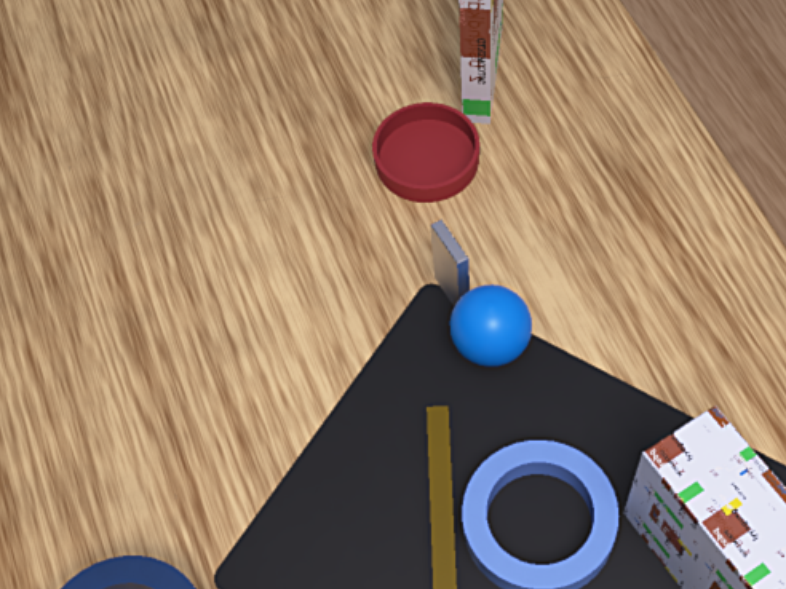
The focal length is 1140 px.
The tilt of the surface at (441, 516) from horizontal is 0 degrees.
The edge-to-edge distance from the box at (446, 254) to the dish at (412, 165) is 70 mm.
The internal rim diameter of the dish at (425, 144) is 83 mm.
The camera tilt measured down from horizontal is 60 degrees.
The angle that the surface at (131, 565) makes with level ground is 0 degrees.
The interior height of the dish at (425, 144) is 18 mm.
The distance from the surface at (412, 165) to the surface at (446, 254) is 152 mm.
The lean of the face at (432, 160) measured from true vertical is 90 degrees.
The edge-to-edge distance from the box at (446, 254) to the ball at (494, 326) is 4 mm.
